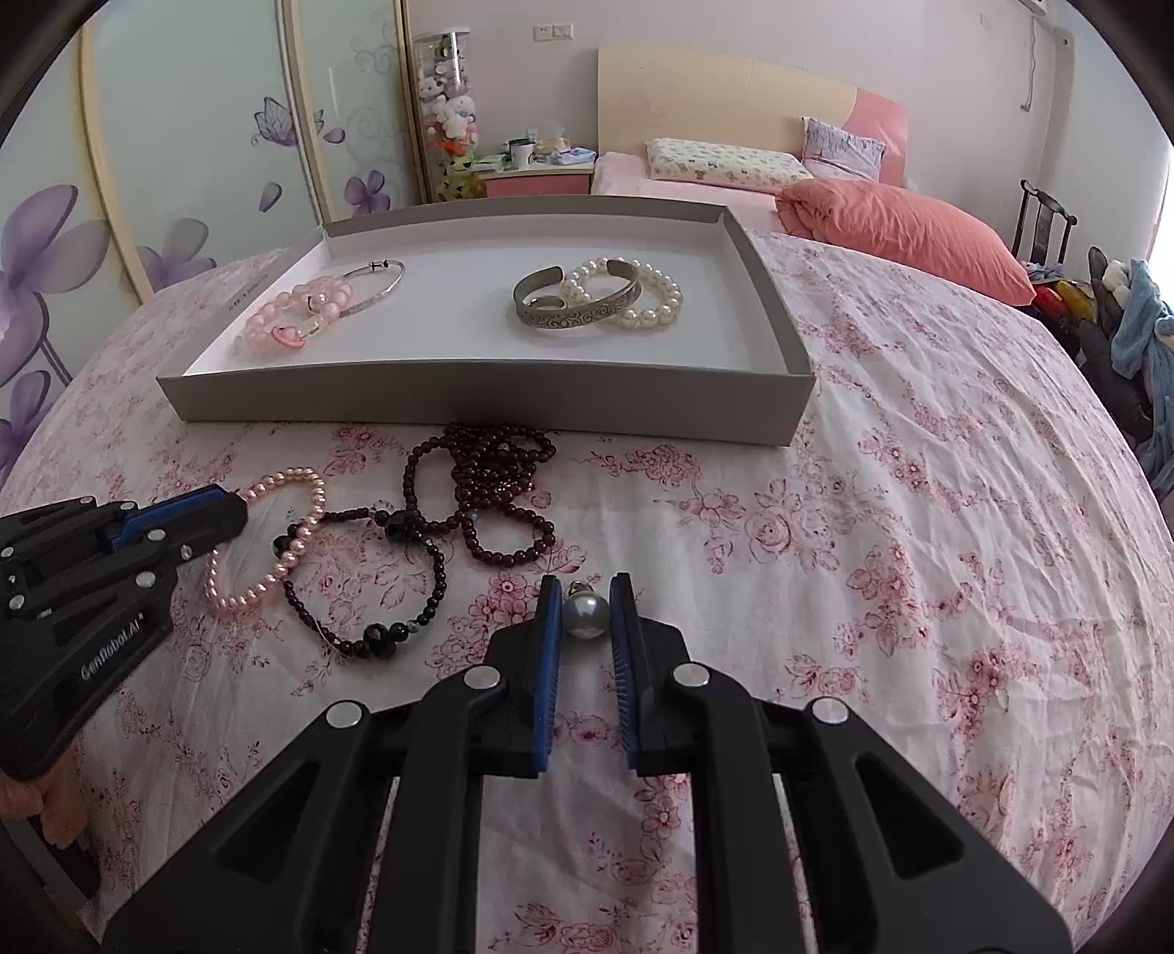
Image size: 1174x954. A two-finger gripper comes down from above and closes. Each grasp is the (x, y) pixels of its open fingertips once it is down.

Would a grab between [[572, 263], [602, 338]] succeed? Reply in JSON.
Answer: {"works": true}

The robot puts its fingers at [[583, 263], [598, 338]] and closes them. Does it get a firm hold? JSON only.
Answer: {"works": true}

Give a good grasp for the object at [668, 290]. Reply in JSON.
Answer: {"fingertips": [[569, 264], [605, 336]]}

